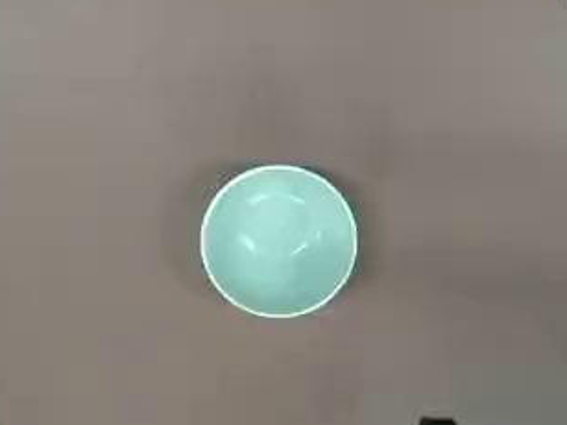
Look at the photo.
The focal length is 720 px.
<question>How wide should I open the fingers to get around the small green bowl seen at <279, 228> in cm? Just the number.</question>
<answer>13</answer>
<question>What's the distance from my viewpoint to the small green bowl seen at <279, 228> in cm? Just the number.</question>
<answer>60</answer>
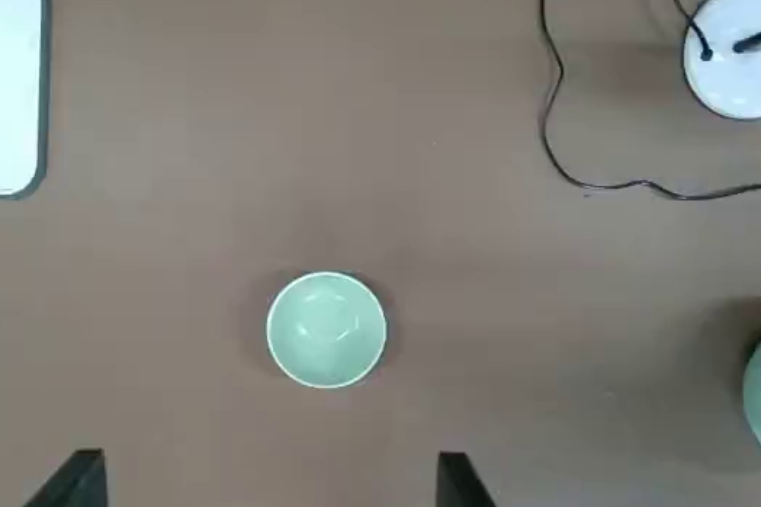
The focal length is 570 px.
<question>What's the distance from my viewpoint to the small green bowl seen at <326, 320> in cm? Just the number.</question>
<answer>62</answer>
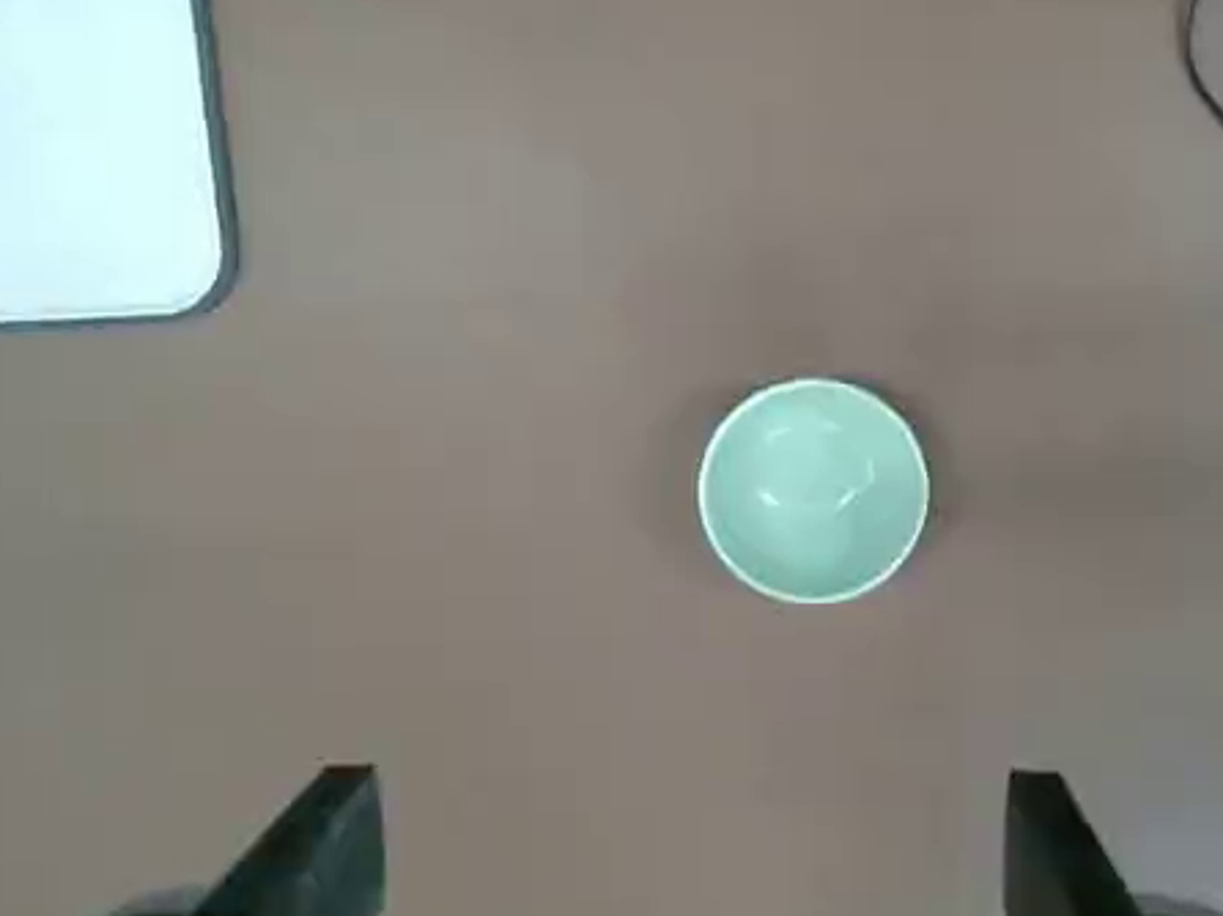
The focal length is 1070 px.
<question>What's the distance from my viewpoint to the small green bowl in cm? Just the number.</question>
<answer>61</answer>
